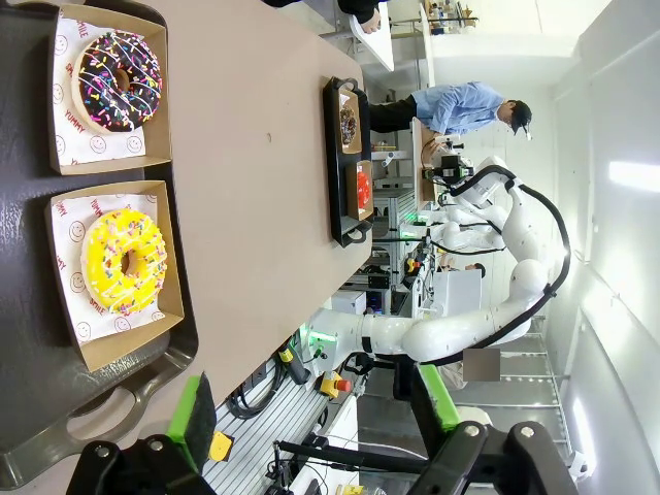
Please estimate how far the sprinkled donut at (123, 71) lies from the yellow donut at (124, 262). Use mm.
171 mm

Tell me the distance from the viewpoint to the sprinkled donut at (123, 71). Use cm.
26 cm

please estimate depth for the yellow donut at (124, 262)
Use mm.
303 mm

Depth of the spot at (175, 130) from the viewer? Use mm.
383 mm

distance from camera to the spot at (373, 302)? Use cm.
322 cm

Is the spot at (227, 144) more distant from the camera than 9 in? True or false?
true

